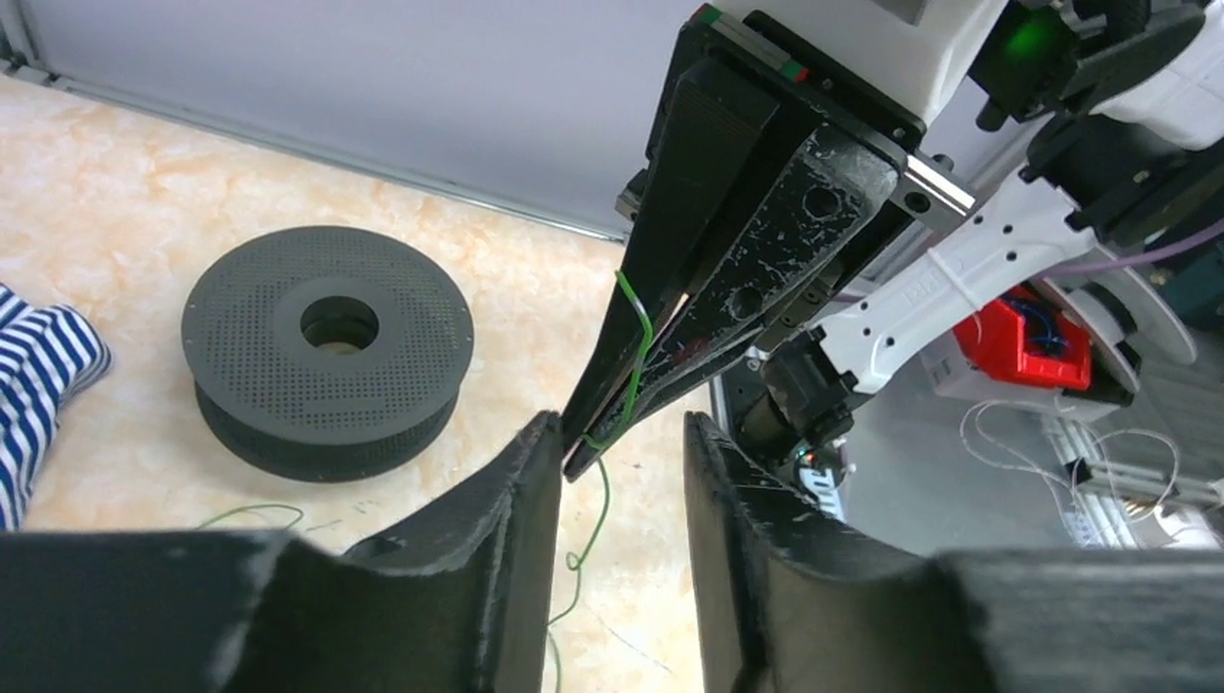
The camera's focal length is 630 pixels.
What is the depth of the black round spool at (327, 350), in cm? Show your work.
True span ≈ 20.4 cm
Edge pixels: (327, 227), (327, 481)
Apparent span = 481 - 227 = 254 px
Distance = focal length · true span / apparent span = 630 · 20.4 / 254 = 50.6 cm
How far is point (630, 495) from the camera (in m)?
0.55
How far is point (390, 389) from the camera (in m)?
0.45
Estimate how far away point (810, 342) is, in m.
0.52
